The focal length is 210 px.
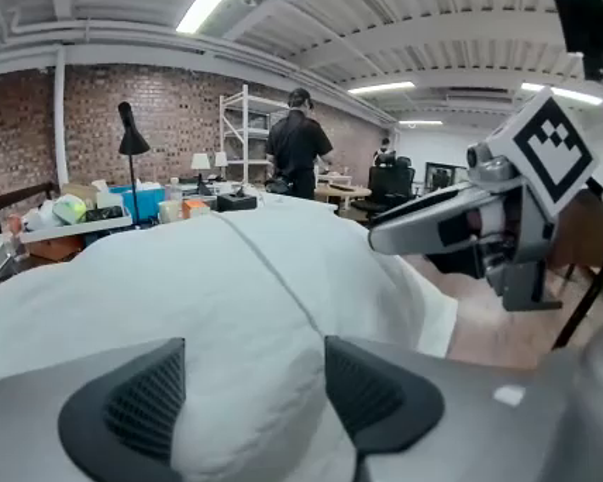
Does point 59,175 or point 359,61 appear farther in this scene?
point 359,61

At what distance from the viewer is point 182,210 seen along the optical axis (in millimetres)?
857

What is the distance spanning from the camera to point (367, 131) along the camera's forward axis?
5.86m

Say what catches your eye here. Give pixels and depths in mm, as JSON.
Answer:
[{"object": "cluttered table", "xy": [95, 212], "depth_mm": 504}, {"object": "person", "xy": [297, 147], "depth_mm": 1548}]

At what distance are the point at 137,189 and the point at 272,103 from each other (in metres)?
2.42

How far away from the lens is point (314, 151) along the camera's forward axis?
1.60 m

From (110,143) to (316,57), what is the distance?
336.4 centimetres

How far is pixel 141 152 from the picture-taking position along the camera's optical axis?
0.67m

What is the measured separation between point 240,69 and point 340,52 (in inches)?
61.61

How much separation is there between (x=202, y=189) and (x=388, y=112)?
20.458 ft

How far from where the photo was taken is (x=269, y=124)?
338.0 centimetres

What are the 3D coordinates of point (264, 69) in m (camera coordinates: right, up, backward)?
(-0.482, 2.845, -2.936)

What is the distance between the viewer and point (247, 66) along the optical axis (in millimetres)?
2709

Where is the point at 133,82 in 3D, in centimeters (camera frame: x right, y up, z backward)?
(-192.6, 197.7, -168.9)

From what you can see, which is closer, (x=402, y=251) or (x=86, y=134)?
(x=402, y=251)

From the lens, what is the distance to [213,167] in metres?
2.81

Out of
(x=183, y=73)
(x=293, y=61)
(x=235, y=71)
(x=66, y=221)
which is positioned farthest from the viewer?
(x=293, y=61)

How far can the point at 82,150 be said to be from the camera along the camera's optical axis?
58.78 inches
